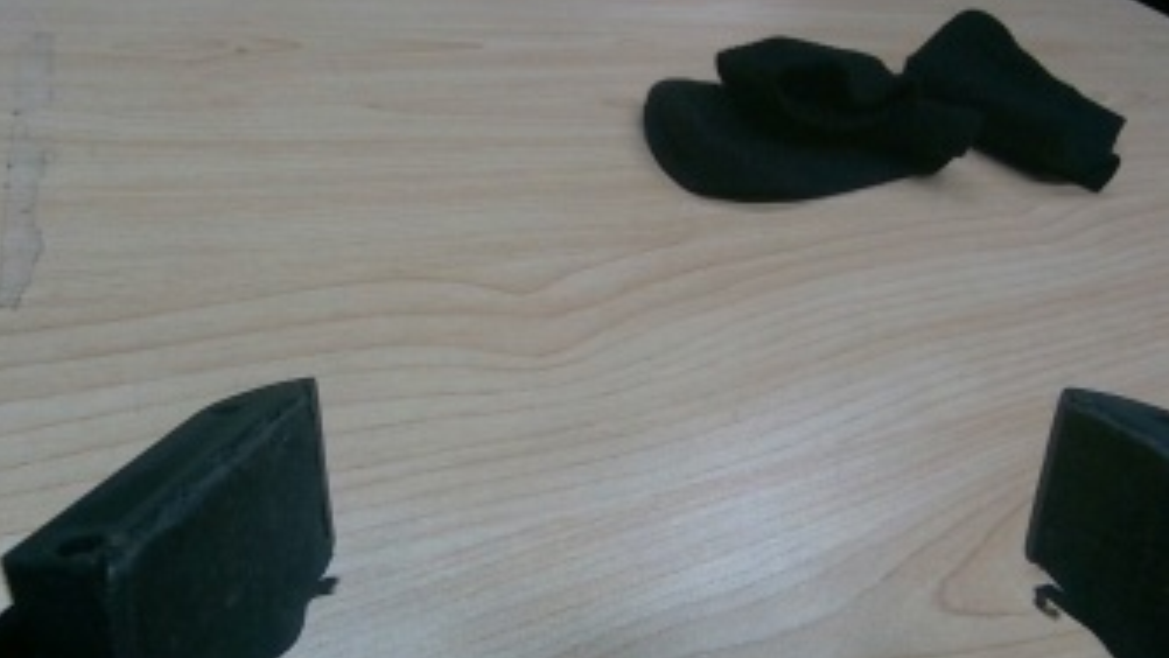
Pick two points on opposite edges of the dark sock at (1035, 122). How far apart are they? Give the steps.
Real span: about 10.4 cm
Edges: (929, 39), (1109, 179)
Span in pixels = sqrt((1109 - 929)^2 + (179 - 39)^2) = 228 px
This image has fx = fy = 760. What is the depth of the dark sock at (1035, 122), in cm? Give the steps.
Distance = focal length * real span / span in pixels = 760 * 10.4 / 228 = 34.7 cm
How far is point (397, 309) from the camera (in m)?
0.197
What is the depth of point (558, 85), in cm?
30.8
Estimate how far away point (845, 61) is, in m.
0.284
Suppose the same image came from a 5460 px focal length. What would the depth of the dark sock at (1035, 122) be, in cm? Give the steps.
Distance = focal length * real span / span in pixels = 5460 * 10.4 / 228 = 249.1 cm
